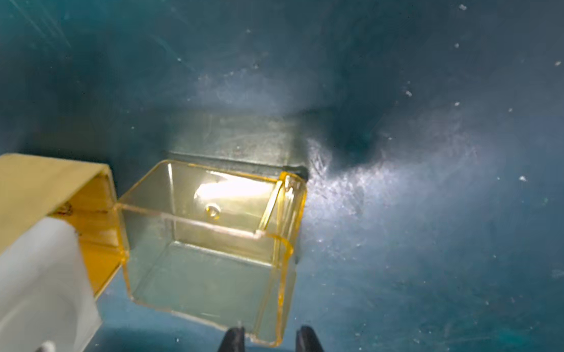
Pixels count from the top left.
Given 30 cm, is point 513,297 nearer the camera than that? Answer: yes
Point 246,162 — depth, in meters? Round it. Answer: approximately 0.20 m
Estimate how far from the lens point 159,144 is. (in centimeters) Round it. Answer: approximately 20 cm
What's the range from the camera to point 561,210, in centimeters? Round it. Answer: approximately 18 cm
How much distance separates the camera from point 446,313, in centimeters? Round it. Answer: approximately 22 cm
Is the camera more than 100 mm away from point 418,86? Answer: yes
